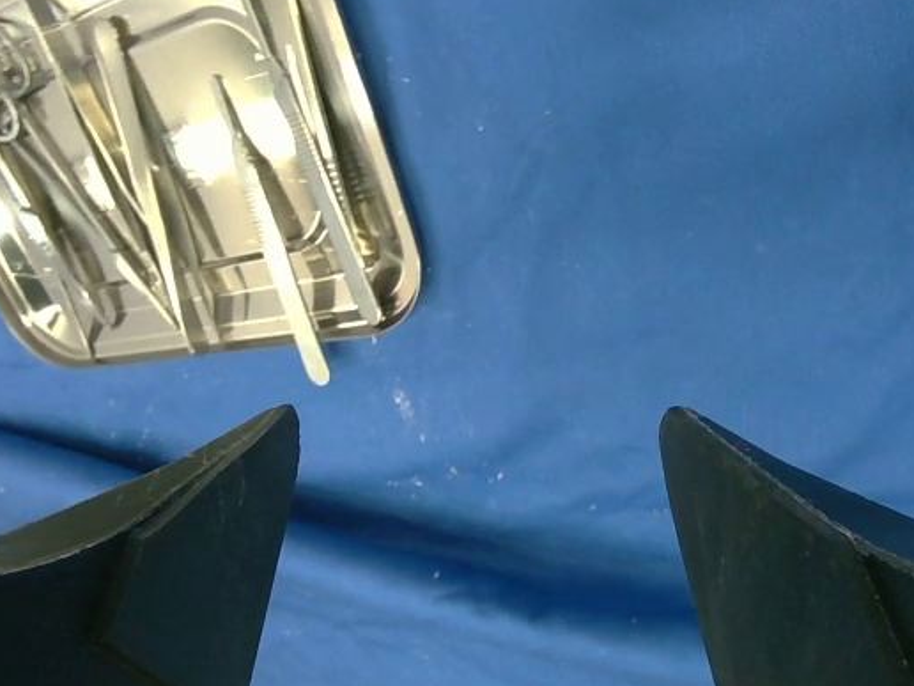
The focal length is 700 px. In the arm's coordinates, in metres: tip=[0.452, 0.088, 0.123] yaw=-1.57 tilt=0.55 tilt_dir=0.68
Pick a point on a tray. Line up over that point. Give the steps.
Tray: at (172, 148)
Spot straight below the gripper: (592, 259)
Error right in the picture ≈ -0.170 m
Error up in the picture ≈ 0.027 m
Picture right, in the arm's axes = (cos(yaw), sin(yaw)) = (cos(-1.57), sin(-1.57)) = (0.001, -1.000)
Picture up, in the arm's axes = (-sin(yaw), cos(yaw)) = (1.000, 0.001)
Move = error right × picture right + error up × picture up = -0.170 × (0.001, -1.000) + 0.027 × (1.000, 0.001) = (0.027, 0.170) m
Target = tip + move = (0.452, 0.088) + (0.027, 0.170) = (0.479, 0.258) m
Length of the move = √(0.027² + 0.170²) = 0.172 m
Lined up to begin with (within 0.02 m)? 0.172 ≥ 0.02, so no
